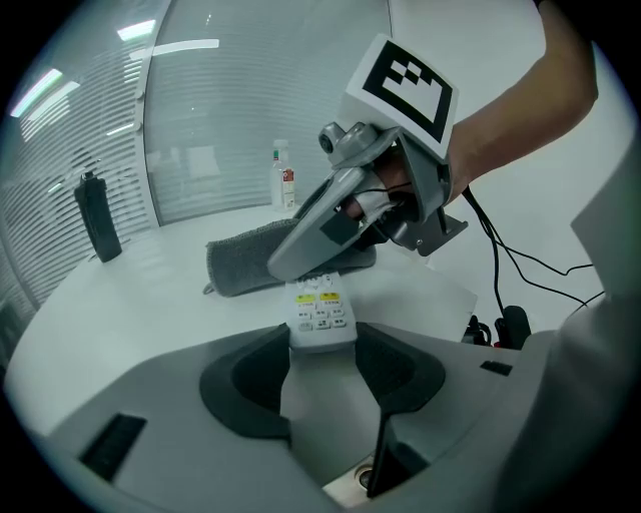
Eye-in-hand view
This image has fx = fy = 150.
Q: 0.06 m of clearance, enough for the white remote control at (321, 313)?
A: Yes.
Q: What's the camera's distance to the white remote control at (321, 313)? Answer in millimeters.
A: About 101 mm.
